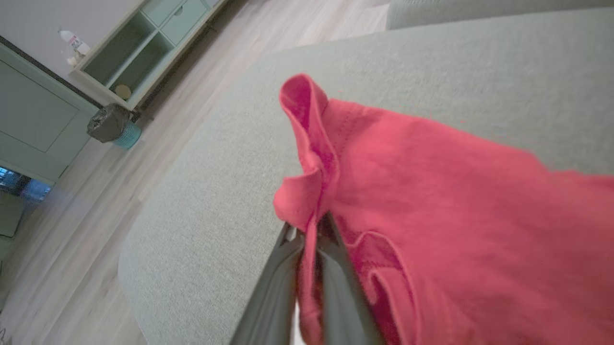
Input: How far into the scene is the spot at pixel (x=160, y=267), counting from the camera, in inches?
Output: ~12.2 in
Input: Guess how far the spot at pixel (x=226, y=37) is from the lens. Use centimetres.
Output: ~182.6 cm
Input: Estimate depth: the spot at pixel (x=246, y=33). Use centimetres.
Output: ~168.1 cm
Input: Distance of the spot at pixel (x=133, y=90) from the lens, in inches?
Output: ~72.2 in
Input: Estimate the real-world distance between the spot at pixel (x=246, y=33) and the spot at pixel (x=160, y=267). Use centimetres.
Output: ~186.5 cm
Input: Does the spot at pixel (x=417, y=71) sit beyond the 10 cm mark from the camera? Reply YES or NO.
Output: YES
